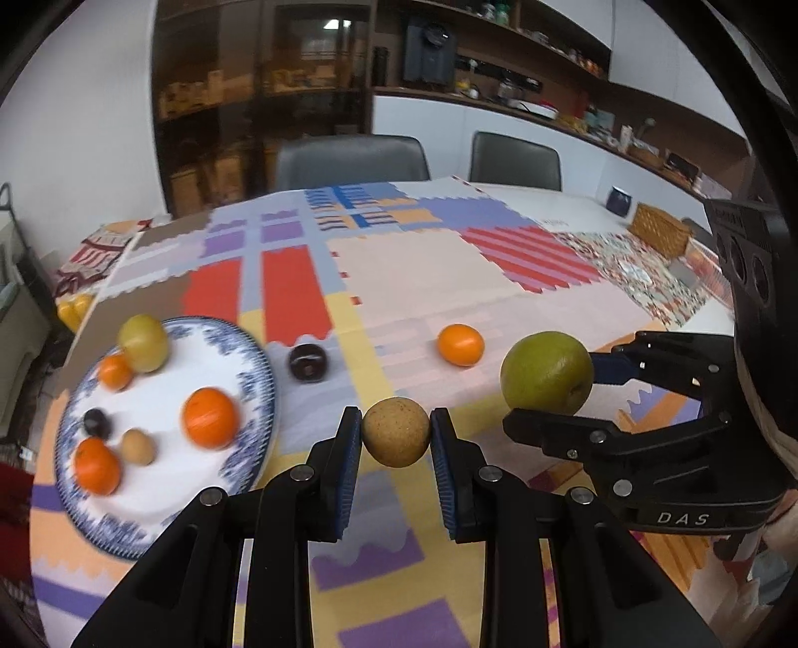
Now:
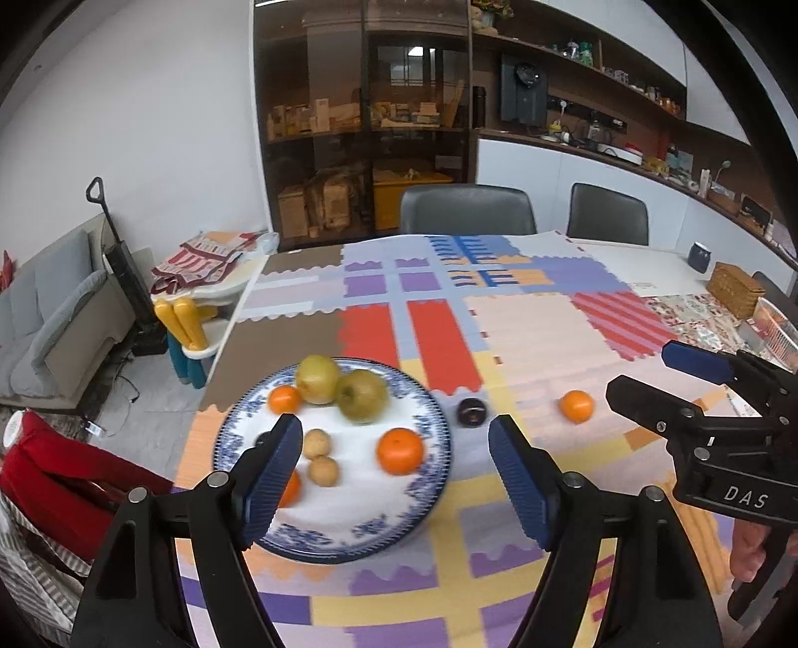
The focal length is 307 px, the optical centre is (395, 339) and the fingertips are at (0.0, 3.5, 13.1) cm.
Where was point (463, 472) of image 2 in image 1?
[296, 443]
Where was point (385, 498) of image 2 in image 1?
[198, 478]
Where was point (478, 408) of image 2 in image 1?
[312, 355]
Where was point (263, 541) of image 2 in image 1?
[88, 536]
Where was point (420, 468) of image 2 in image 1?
[238, 439]
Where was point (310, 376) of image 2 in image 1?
[129, 340]
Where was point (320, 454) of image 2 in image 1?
[133, 429]
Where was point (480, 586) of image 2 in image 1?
[332, 601]
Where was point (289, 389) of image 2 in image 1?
[113, 358]
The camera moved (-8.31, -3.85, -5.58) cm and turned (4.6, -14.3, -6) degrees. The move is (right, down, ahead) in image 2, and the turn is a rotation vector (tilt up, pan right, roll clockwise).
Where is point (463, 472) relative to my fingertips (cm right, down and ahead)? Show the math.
Match in image 1: (296, 443)
Lens distortion: too large to triangulate
Estimated depth ≈ 24.4 cm
Right of the camera ≈ 5.9 cm
Down from the camera ≈ 11.6 cm
Offset = (right, down, depth) - fingertips = (5.9, 11.6, 24.4) - (0.0, 3.5, 13.1) = (5.9, 8.1, 11.3) cm
Between the fingers? no
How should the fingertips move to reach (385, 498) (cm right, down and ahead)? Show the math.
Match in image 1: (198, 478)
Lens distortion: too large to triangulate
Estimated depth ≈ 22.2 cm
Right of the camera ≈ -0.8 cm
Down from the camera ≈ 12.7 cm
Offset = (right, down, depth) - fingertips = (-0.8, 12.7, 22.2) - (0.0, 3.5, 13.1) = (-0.8, 9.2, 9.1) cm
Between the fingers? no
